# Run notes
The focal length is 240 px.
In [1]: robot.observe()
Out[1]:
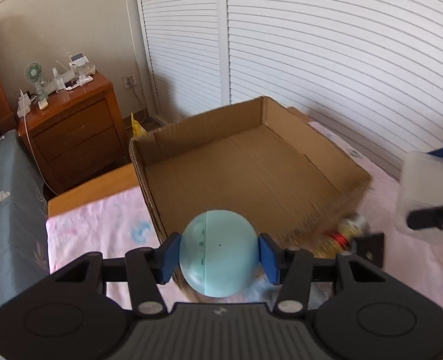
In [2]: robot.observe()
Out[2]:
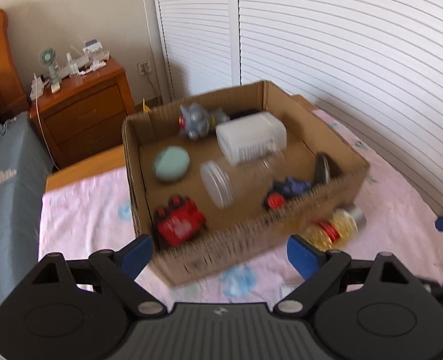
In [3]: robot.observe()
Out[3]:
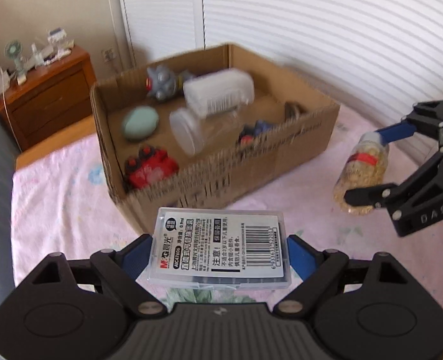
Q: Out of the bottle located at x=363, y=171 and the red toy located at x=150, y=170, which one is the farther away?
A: The red toy.
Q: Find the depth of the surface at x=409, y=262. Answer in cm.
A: Approximately 19 cm.
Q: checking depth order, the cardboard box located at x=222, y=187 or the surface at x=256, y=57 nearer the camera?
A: The cardboard box located at x=222, y=187.
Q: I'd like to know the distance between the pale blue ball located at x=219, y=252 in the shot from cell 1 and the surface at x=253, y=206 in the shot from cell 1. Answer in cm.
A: Approximately 19 cm.
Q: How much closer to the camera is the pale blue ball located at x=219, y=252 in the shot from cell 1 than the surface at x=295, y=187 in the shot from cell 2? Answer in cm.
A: 13 cm.
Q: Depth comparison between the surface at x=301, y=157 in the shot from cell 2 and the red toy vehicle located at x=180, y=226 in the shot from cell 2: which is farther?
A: The surface at x=301, y=157 in the shot from cell 2.
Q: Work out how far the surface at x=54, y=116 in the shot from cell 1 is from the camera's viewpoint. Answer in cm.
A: Approximately 78 cm.
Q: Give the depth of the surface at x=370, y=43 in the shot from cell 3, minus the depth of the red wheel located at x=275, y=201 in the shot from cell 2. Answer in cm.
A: 10 cm.
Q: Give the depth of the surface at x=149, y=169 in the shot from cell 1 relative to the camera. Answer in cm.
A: Approximately 38 cm.
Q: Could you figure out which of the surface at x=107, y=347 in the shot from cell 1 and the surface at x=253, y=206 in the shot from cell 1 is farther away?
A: The surface at x=253, y=206 in the shot from cell 1.
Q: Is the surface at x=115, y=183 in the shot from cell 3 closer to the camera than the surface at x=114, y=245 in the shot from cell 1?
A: Yep.
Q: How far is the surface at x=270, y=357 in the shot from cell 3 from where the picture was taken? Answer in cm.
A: Approximately 4 cm.
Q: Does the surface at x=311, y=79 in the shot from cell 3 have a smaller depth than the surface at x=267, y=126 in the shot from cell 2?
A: Nope.
